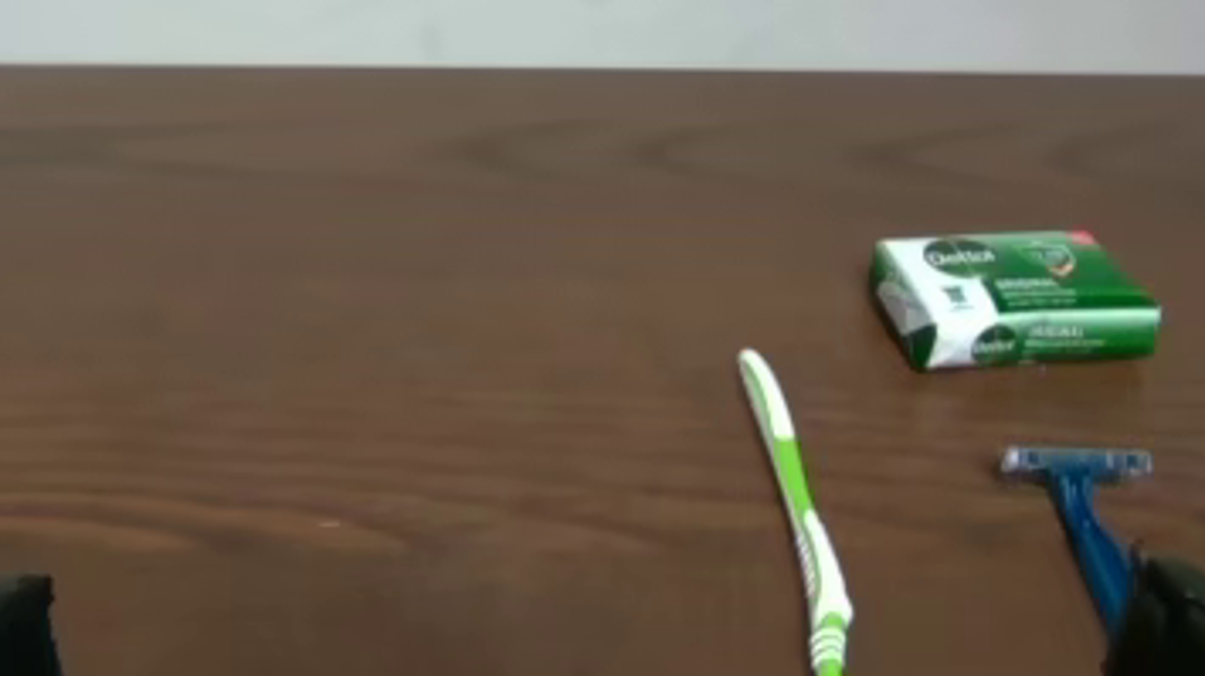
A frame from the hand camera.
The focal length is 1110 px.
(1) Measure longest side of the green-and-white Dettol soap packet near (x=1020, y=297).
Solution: Around 3.7 inches long.
